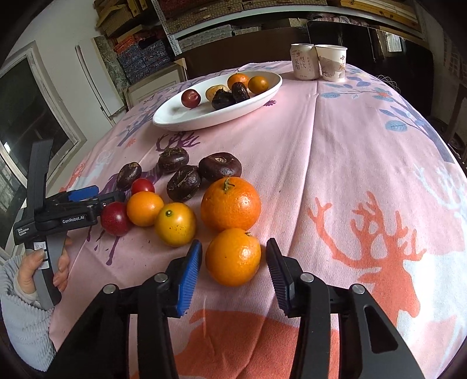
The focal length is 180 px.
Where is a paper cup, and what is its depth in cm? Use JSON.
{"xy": [331, 73], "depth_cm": 26.9}
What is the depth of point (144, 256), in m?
0.148
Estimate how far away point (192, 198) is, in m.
0.176
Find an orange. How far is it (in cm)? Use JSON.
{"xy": [232, 258], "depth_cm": 9.5}
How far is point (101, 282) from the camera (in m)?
0.136
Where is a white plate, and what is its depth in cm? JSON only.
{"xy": [172, 116], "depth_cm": 33.0}
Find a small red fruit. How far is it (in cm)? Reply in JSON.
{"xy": [141, 184], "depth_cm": 18.3}
